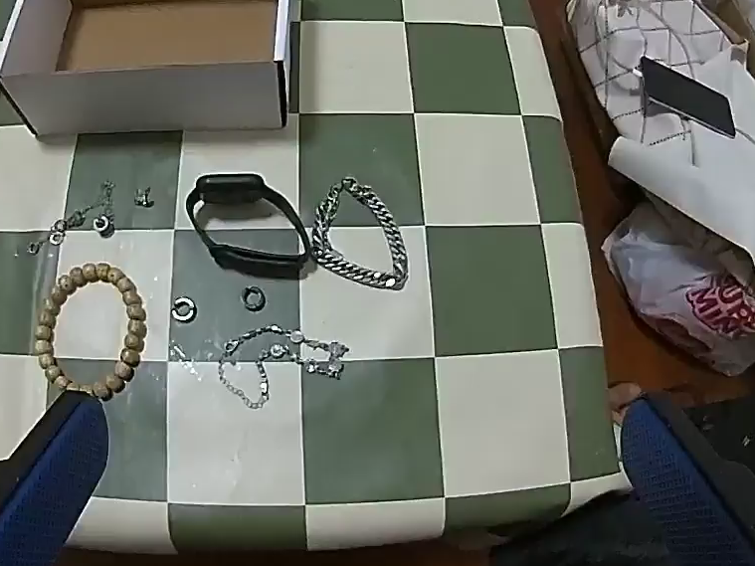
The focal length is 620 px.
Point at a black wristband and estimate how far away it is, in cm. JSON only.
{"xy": [217, 188], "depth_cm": 32.4}
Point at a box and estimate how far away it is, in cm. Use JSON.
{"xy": [139, 31], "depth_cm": 39.2}
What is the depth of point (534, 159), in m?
0.378
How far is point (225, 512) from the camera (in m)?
0.285
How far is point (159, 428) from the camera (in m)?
0.299
